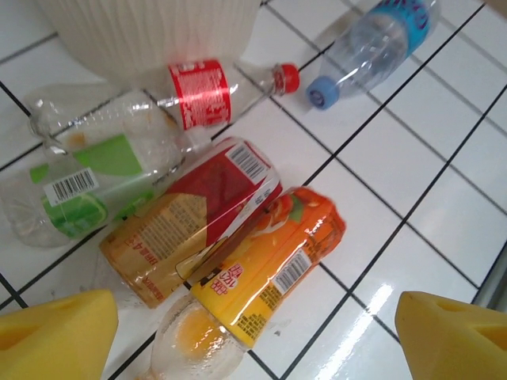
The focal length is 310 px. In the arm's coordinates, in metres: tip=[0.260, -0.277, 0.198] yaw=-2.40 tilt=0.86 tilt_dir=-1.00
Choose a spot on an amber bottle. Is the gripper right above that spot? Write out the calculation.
Amber bottle: at (190, 233)
Spot straight below the gripper: (219, 312)
Error right in the picture ≈ -0.023 m
Error up in the picture ≈ 0.051 m
Picture right, in the arm's axes = (cos(yaw), sin(yaw)) = (cos(-2.40), sin(-2.40)) = (-0.737, -0.675)
Picture up, in the arm's axes = (-sin(yaw), cos(yaw)) = (0.675, -0.737)
Move = error right × picture right + error up × picture up = -0.023 × (-0.737, -0.675) + 0.051 × (0.675, -0.737) = (0.051, -0.022) m
Goal = tip + move = (0.260, -0.277) + (0.051, -0.022) = (0.311, -0.299) m
Distance to move = √(0.051² + (-0.022)²) = 0.056 m
Lined up (within 0.02 m)? 0.056 ≥ 0.02, so no
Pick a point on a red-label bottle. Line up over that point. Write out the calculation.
Red-label bottle: at (202, 91)
Spot straight below the gripper: (219, 312)
Error right in the picture ≈ -0.022 m
Error up in the picture ≈ 0.177 m
Picture right, in the arm's axes = (cos(yaw), sin(yaw)) = (cos(-2.40), sin(-2.40)) = (-0.737, -0.675)
Picture up, in the arm's axes = (-sin(yaw), cos(yaw)) = (0.675, -0.737)
Move = error right × picture right + error up × picture up = -0.022 × (-0.737, -0.675) + 0.177 × (0.675, -0.737) = (0.136, -0.116) m
Goal = tip + move = (0.260, -0.277) + (0.136, -0.116) = (0.396, -0.393) m
Distance to move = √(0.136² + (-0.116)²) = 0.179 m
Lined up before the move (within 0.02 m)? 0.179 ≥ 0.02, so no
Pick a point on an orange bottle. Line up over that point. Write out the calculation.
Orange bottle: at (265, 273)
Spot straight below the gripper: (219, 312)
Error right in the picture ≈ 0.032 m
Error up in the picture ≈ 0.026 m
Picture right, in the arm's axes = (cos(yaw), sin(yaw)) = (cos(-2.40), sin(-2.40)) = (-0.737, -0.675)
Picture up, in the arm's axes = (-sin(yaw), cos(yaw)) = (0.675, -0.737)
Move = error right × picture right + error up × picture up = 0.032 × (-0.737, -0.675) + 0.026 × (0.675, -0.737) = (-0.006, -0.041) m
Goal = tip + move = (0.260, -0.277) + (-0.006, -0.041) = (0.254, -0.318) m
Distance to move = √((-0.006)² + (-0.041)²) = 0.041 m
Lined up before the move (within 0.02 m)? 0.041 ≥ 0.02, so no
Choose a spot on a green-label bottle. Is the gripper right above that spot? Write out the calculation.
Green-label bottle: at (87, 170)
Spot straight below the gripper: (219, 312)
Error right in the picture ≈ -0.101 m
Error up in the picture ≈ 0.097 m
Picture right, in the arm's axes = (cos(yaw), sin(yaw)) = (cos(-2.40), sin(-2.40)) = (-0.737, -0.675)
Picture up, in the arm's axes = (-sin(yaw), cos(yaw)) = (0.675, -0.737)
Move = error right × picture right + error up × picture up = -0.101 × (-0.737, -0.675) + 0.097 × (0.675, -0.737) = (0.140, -0.003) m
Goal = tip + move = (0.260, -0.277) + (0.140, -0.003) = (0.400, -0.280) m
Distance to move = √(0.140² + (-0.003)²) = 0.140 m
Lined up (within 0.02 m)? 0.140 ≥ 0.02, so no
